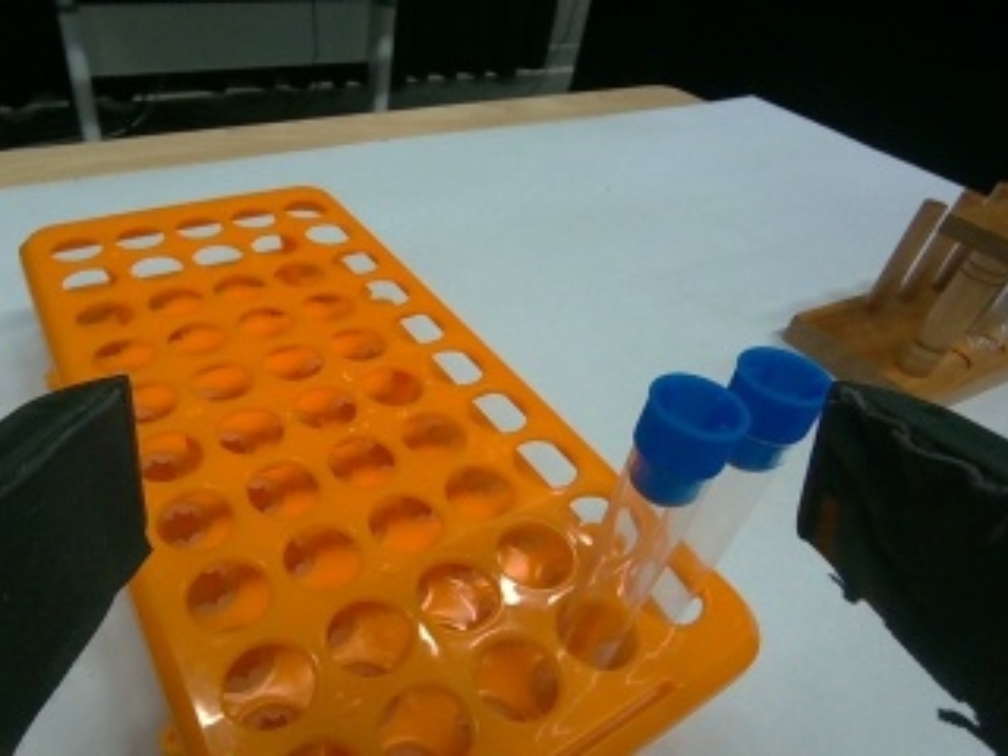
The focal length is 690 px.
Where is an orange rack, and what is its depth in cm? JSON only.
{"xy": [376, 486], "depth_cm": 17.7}
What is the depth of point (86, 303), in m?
0.223
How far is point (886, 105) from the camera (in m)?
1.008
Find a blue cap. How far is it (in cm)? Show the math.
Location: (691, 426)
Edges: (641, 494), (715, 384)
Span in pixels = sqrt((715 - 641)^2 + (494 - 384)^2) = 133 px
Real span: about 2.3 cm
Distance = focal length * real span / span in pixels = 690 * 2.3 / 133 = 11.9 cm
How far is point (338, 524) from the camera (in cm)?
16.7
